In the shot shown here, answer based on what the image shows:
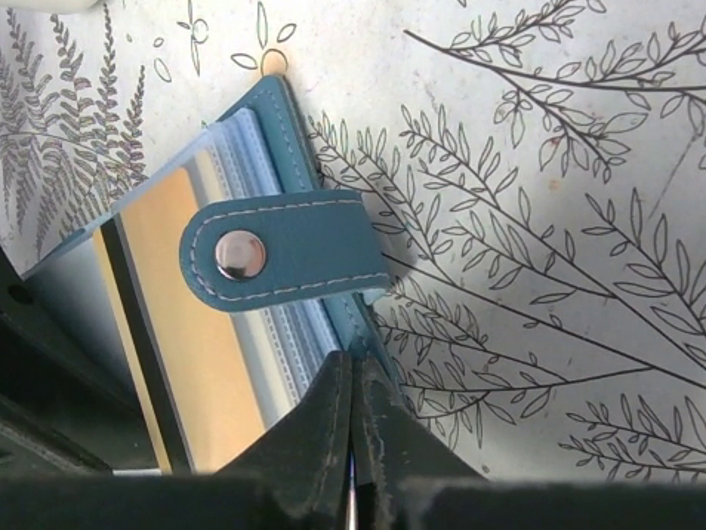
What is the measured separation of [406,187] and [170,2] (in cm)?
9.7

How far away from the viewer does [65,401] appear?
202 mm

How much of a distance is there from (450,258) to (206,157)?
68 mm

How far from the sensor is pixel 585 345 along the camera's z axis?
0.119 m

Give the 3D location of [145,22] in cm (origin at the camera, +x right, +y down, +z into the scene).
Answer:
(-6.2, -7.2, 19.4)

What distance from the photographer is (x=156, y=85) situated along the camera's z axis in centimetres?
19.5

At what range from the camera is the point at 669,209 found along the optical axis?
0.107 m

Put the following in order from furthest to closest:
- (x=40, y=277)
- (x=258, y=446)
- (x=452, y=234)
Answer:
(x=40, y=277), (x=452, y=234), (x=258, y=446)

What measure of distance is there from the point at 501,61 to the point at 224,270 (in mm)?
67

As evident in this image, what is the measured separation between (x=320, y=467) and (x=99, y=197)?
175mm

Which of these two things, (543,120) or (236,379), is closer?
(543,120)

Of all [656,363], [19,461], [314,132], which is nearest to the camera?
[656,363]

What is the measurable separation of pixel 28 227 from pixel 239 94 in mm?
144

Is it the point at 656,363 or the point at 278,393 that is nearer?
the point at 656,363

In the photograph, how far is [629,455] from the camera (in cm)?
11.6

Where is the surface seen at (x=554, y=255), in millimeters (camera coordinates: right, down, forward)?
(38, -2, 121)

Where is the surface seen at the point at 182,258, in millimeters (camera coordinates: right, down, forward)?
(-34, -1, 129)

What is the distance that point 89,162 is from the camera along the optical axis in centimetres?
22.7

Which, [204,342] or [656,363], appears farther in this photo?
[204,342]

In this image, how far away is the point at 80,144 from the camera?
229 millimetres

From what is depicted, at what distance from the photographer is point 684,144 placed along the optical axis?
0.341ft

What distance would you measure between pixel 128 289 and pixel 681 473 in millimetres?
151

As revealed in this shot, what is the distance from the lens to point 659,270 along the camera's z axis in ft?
0.356
